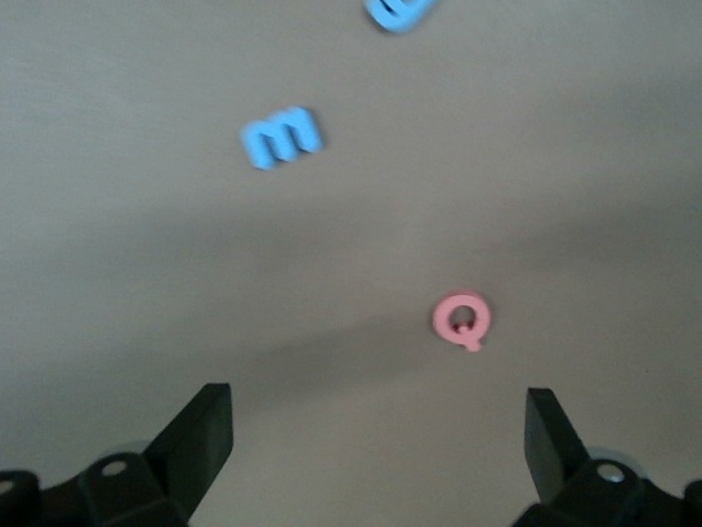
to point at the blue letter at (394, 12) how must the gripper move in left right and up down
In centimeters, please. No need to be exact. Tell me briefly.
Needs 0 cm right and 16 cm up to point at the blue letter at (394, 12).

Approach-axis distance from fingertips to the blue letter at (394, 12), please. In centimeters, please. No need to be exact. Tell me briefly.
10 cm forward.

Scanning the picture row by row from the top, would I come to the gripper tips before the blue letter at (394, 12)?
No.

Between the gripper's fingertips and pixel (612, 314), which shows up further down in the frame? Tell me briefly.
In the frame, the gripper's fingertips appear further down.

